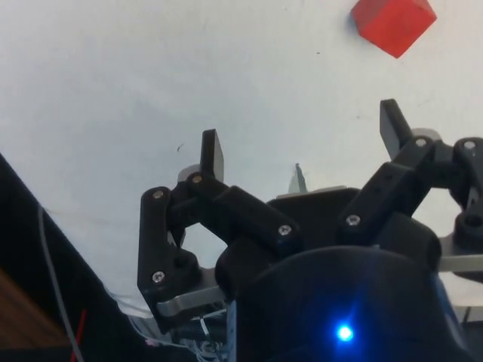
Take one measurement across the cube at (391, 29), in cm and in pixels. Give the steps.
Actual size: about 6.0 cm
Edges: (357, 29), (426, 29)
Apparent size = 426 - 357 = 69 px
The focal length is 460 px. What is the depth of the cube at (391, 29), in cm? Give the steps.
Depth = focal length * actual size / apparent size = 460 * 6.0 / 69 = 40.0 cm
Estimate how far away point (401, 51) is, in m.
0.43
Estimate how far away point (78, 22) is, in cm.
46.6
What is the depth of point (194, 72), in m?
0.51
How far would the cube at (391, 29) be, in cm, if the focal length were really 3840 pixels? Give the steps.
Depth = focal length * actual size / apparent size = 3840 * 6.0 / 69 = 333.9 cm
